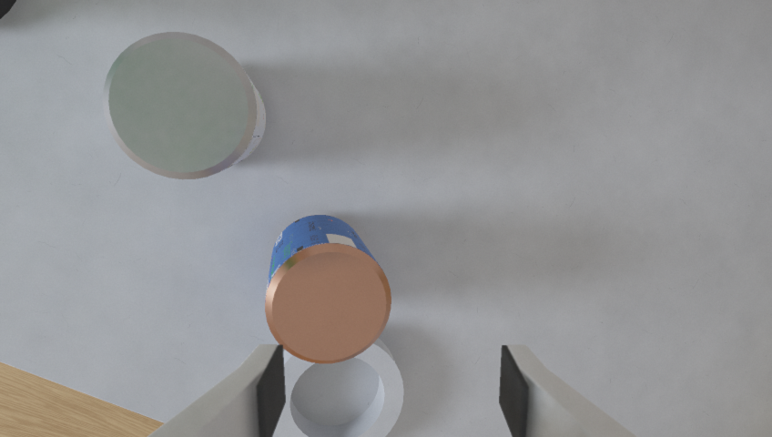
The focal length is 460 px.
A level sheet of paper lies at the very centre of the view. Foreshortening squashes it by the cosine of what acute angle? About 15 degrees
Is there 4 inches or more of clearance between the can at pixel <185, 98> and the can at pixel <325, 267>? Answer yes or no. No
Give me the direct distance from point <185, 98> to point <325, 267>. About 5 inches
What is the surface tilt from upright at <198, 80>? About 90 degrees
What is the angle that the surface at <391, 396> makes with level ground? About 0 degrees
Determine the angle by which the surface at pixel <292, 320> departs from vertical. About 90 degrees
